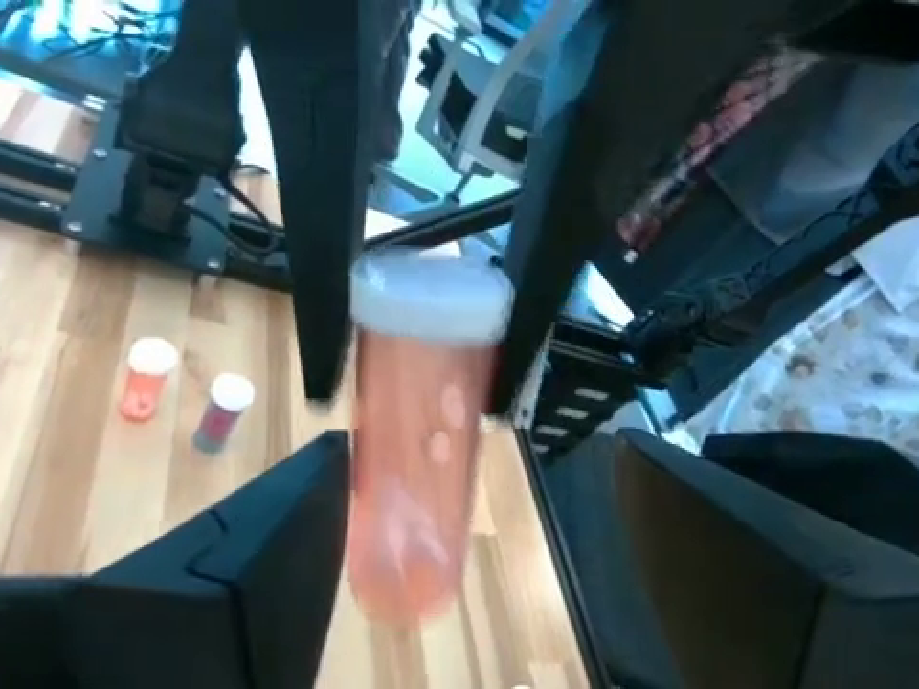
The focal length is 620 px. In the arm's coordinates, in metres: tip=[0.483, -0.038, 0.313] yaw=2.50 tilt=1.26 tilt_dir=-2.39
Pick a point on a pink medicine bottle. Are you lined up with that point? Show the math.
Pink medicine bottle: at (416, 460)
Where the gripper would land if lowered vertically: (482, 458)
Gap right in the picture ≈ -0.013 m
Gap up in the picture ≈ -0.006 m
Picture right, in the arm's axes = (cos(yaw), sin(yaw)) = (cos(2.50), sin(2.50)) = (-0.801, 0.598)
Picture up, in the arm's axes = (-sin(yaw), cos(yaw)) = (-0.598, -0.801)
Move = gap right × picture right + gap up × picture up = -0.013 × (-0.801, 0.598) + (-0.006) × (-0.598, -0.801) = (0.014, -0.003) m
Goal = tip + move = (0.483, -0.038) + (0.014, -0.003) = (0.497, -0.041) m
Length of the move = √(0.014² + (-0.003)²) = 0.014 m
Lined up (within 0.02 m)? 0.014 < 0.02, so yes
